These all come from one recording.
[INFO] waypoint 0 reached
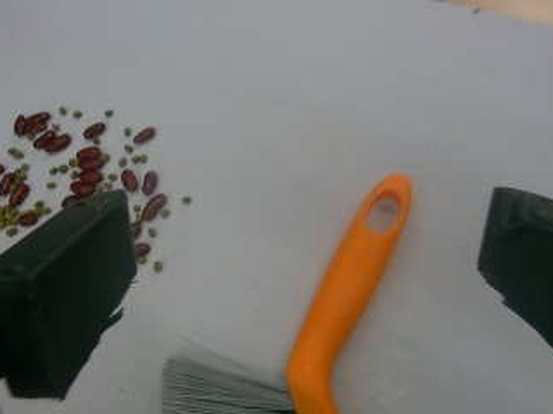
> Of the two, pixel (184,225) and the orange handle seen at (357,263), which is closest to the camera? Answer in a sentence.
Weighing pixel (184,225) against the orange handle seen at (357,263) for camera distance, the nearer is the orange handle seen at (357,263).
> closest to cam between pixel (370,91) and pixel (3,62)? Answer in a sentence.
Comparing pixel (370,91) with pixel (3,62), the nearer to the camera is pixel (370,91).
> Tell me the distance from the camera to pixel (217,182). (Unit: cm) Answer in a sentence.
The camera's distance to pixel (217,182) comes out to 22.2 cm.
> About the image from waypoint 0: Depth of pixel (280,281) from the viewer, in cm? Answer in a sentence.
The distance between the lens and pixel (280,281) is 19.3 cm.
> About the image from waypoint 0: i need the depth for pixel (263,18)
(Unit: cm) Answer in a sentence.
Relative to the camera, pixel (263,18) sits at a depth of 27.4 cm.
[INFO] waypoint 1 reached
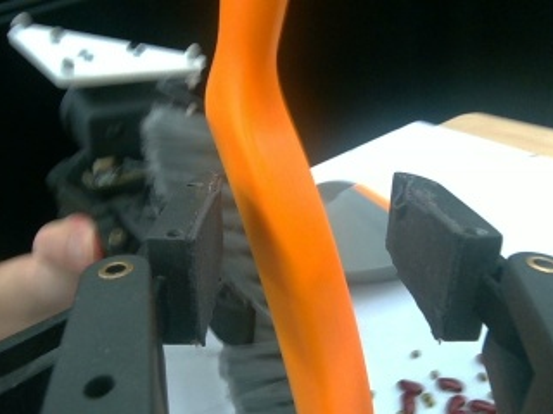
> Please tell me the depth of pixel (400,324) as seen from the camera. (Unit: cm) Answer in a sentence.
From the viewpoint of this photo, pixel (400,324) is 28.7 cm away.
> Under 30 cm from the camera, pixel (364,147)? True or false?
False
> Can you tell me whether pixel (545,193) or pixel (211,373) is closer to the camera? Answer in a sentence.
In the comparison between pixel (545,193) and pixel (211,373), the closer to the camera is pixel (211,373).
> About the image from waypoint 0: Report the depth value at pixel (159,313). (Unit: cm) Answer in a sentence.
Pixel (159,313) has a depth from the camera of 19.4 cm.
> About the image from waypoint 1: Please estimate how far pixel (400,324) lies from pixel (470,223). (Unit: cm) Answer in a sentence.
Pixel (400,324) and pixel (470,223) are 23.4 cm apart.
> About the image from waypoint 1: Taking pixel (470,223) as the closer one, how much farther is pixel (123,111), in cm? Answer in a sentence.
The extra depth of pixel (123,111) over pixel (470,223) is 10.7 cm.
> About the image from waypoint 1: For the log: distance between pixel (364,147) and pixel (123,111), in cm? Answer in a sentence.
Measured in 3D, the distance from pixel (364,147) to pixel (123,111) is 43.5 cm.
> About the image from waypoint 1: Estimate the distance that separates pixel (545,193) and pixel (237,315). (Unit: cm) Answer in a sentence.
A straight line from pixel (545,193) to pixel (237,315) would be 36.8 cm long.
